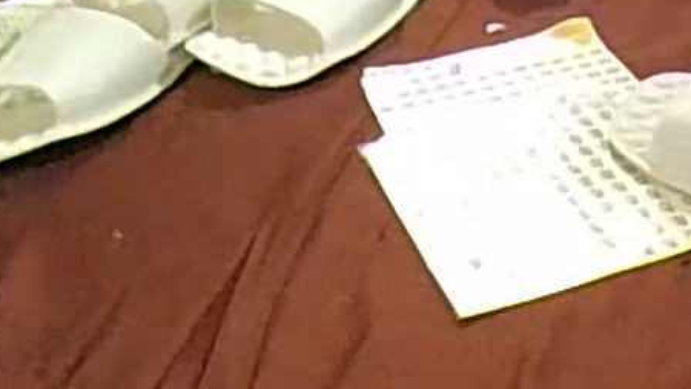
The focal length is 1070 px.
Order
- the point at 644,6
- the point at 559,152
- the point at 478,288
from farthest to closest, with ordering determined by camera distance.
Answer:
the point at 644,6 → the point at 559,152 → the point at 478,288

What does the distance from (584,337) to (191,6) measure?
0.43m

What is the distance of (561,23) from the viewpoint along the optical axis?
29.46 inches

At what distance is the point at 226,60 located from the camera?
2.392 feet

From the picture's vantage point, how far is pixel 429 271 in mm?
556

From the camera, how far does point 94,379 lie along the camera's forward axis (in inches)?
20.85

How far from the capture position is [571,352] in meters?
0.50

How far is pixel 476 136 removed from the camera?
0.65 m

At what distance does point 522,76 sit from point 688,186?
0.17 meters

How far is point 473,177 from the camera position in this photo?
0.62 meters

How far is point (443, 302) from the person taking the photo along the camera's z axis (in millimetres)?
536

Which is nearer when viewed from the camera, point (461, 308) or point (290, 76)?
point (461, 308)

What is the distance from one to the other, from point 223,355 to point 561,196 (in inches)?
8.16

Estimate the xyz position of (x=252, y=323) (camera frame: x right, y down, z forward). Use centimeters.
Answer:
(-4.7, 6.6, 54.9)

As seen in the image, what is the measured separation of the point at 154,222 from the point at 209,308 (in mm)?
89

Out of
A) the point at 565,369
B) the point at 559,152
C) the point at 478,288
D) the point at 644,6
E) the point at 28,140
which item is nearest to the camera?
the point at 565,369

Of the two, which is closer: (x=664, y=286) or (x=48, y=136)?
(x=664, y=286)

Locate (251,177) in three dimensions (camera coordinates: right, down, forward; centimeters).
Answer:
(-5.6, -1.0, 64.8)

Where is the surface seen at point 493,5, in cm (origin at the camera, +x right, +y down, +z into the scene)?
(11.1, -14.1, 79.5)

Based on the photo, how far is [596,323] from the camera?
0.51 meters

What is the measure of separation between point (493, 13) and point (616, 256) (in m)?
0.29

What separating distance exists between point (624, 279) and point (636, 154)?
0.10 meters

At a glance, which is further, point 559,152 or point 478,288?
point 559,152
